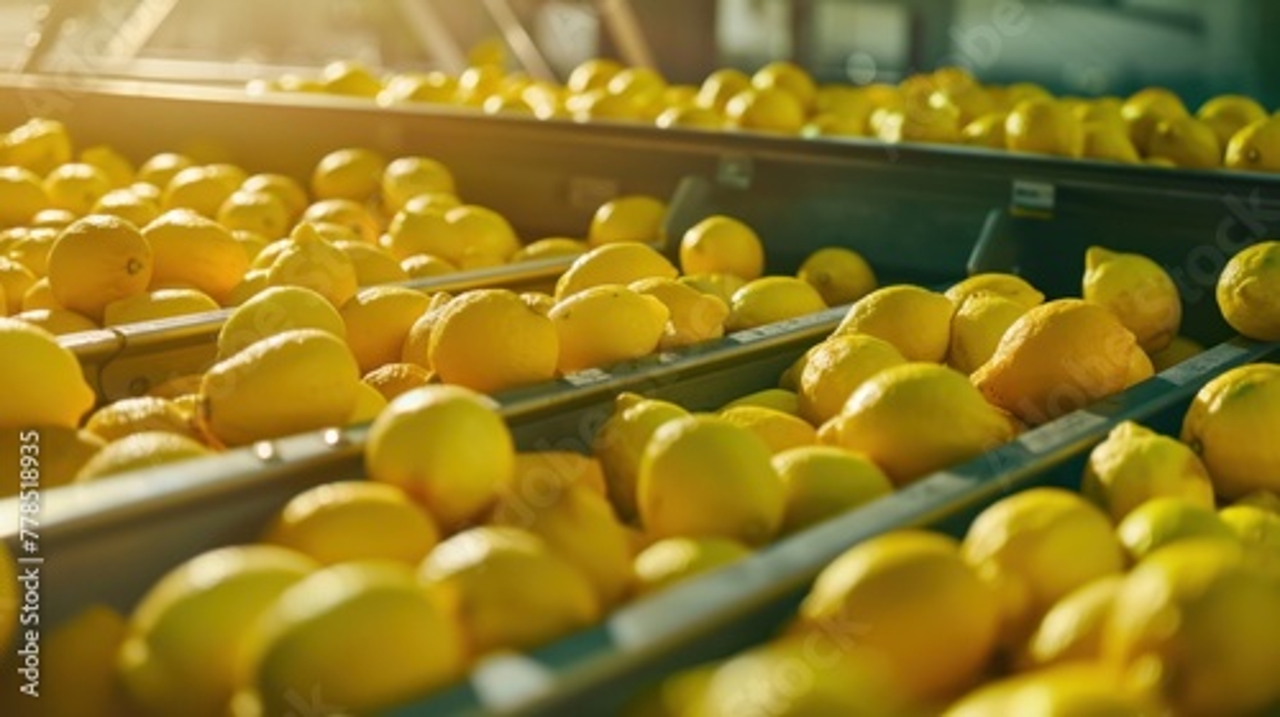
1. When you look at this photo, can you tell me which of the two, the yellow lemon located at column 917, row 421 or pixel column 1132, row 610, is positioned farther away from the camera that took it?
The yellow lemon located at column 917, row 421 is further away.
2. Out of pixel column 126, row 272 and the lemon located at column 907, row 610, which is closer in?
The lemon located at column 907, row 610 is closest.
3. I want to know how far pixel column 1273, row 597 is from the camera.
About 75.7 cm from the camera.
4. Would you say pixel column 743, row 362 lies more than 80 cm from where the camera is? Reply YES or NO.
YES.
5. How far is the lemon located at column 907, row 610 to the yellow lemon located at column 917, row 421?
It's about 19.7 cm.
